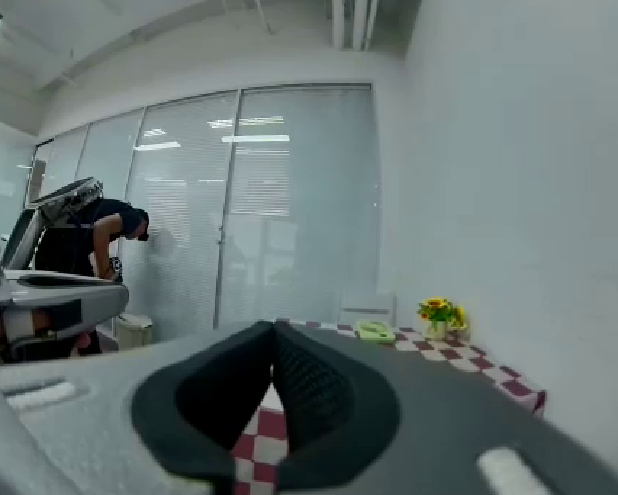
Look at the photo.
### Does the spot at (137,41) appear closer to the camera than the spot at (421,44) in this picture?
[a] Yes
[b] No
[b]

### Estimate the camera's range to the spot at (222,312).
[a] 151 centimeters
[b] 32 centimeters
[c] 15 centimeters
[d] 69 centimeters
[a]

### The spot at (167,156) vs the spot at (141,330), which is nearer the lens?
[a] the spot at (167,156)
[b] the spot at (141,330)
[b]

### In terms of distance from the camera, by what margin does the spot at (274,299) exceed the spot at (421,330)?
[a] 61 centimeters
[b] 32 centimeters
[a]

